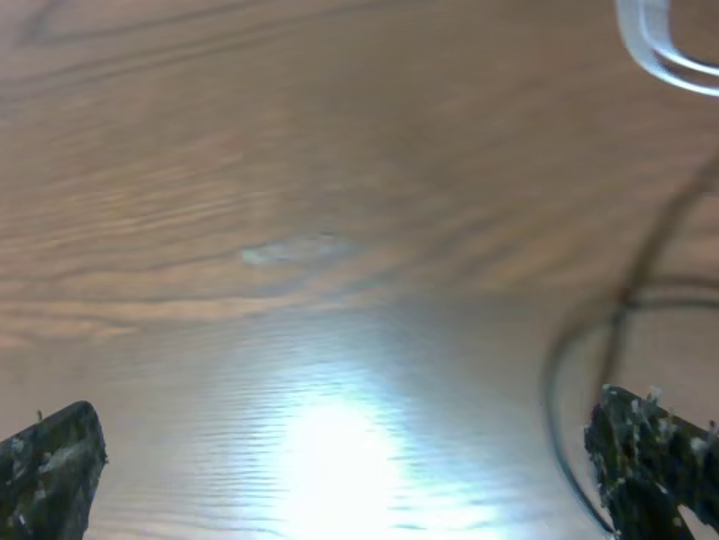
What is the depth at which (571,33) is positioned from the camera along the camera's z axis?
29.4 cm

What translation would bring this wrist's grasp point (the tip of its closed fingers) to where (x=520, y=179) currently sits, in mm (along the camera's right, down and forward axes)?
(105, -91, 214)

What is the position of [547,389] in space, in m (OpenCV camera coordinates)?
(0.121, 0.077, 0.319)

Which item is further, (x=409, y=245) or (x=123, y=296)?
(x=123, y=296)

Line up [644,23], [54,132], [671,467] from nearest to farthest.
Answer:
[671,467]
[644,23]
[54,132]

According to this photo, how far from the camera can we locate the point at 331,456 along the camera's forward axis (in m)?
0.355

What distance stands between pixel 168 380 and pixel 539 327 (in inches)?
10.92

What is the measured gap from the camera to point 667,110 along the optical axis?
28.8cm

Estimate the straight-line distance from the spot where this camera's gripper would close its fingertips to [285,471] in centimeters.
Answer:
29.8

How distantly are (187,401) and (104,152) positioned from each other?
205 mm

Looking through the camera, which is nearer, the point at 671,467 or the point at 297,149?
the point at 671,467

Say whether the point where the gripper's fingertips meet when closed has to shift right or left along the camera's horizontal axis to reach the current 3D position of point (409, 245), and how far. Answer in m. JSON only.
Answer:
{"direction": "right", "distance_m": 0.038}

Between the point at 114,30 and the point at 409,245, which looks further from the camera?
the point at 114,30

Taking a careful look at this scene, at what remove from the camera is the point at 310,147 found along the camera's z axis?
333 millimetres

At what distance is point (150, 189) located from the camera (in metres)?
0.362

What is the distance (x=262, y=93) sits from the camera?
1.101 feet

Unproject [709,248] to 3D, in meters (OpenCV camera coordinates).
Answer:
(0.204, -0.013, 0.292)

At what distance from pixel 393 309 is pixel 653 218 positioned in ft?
0.547

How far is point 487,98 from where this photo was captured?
0.307 m

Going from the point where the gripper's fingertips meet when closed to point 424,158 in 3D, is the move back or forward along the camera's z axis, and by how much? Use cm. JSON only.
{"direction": "forward", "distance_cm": 22.4}

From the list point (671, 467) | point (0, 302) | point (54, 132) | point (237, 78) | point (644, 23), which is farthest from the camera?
point (0, 302)

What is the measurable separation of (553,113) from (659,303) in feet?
0.431

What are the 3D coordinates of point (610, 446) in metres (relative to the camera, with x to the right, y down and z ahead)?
(0.045, 0.032, 0.090)

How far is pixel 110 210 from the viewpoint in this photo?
37.1 cm

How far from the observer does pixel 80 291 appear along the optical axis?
385 mm

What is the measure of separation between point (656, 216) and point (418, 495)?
23.8cm

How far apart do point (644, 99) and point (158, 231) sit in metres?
0.337
